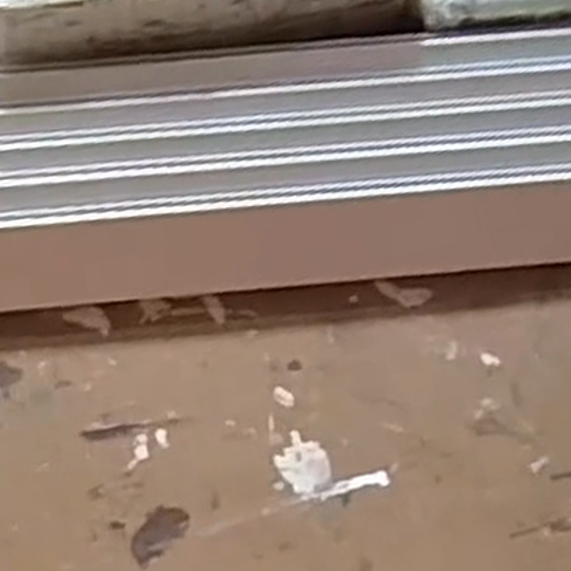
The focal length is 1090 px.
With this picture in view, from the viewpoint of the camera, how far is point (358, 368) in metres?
0.571

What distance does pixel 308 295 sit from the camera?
58.5cm

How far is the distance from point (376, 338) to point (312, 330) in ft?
0.109

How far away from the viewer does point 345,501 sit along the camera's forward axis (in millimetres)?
554

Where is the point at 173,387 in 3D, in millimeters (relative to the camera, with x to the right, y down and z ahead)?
(-57, 52, 559)

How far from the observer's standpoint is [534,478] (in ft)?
1.875

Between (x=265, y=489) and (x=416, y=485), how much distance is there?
0.245ft

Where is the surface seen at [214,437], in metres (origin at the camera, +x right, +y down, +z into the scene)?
(-0.036, 0.076, 0.555)

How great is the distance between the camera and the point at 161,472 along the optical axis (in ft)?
1.794

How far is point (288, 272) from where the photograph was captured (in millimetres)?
654

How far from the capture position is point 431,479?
0.562m

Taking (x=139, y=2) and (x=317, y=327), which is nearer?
(x=139, y=2)

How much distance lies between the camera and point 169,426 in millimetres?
553

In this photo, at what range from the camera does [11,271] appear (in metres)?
0.612

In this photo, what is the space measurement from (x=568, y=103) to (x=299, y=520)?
0.291 m

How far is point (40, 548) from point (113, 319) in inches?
4.70

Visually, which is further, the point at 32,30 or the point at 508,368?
the point at 508,368

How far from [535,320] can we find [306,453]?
0.457 ft

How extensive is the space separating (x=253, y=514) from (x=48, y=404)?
0.380 ft

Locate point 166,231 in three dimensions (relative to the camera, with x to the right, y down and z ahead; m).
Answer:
(-0.070, -0.032, 0.638)
